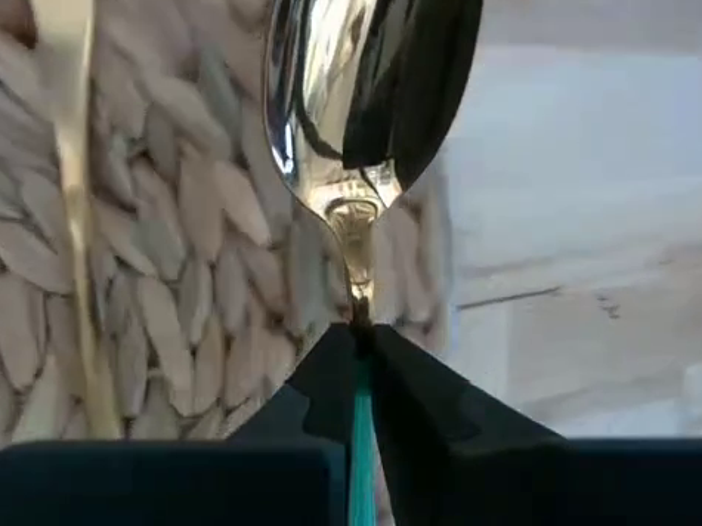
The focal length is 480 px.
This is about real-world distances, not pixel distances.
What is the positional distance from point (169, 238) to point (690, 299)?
0.226 meters

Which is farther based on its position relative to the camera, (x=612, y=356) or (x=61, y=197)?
(x=612, y=356)

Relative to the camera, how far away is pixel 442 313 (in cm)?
16.5

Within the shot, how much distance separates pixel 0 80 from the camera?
0.352 ft

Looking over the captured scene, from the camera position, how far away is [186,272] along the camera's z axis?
0.132 meters

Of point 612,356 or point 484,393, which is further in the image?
point 612,356

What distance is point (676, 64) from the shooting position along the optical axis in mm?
191

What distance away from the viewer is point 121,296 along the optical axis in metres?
0.128

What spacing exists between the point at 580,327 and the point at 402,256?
0.098 metres

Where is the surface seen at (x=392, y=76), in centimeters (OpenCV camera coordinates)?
(0.9, -4.0, 10.4)

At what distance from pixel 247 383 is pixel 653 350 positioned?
0.186 m

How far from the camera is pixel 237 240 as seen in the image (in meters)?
0.134

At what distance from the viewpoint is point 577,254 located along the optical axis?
19.5 cm

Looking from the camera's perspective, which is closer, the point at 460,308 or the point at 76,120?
the point at 76,120

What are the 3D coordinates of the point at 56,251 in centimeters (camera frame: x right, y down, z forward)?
(-7.7, -0.3, 12.0)

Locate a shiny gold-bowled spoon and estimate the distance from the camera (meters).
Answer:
[355, 98], 0.105 meters

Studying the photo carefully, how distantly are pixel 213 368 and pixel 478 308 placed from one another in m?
0.100

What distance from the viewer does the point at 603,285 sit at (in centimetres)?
20.4
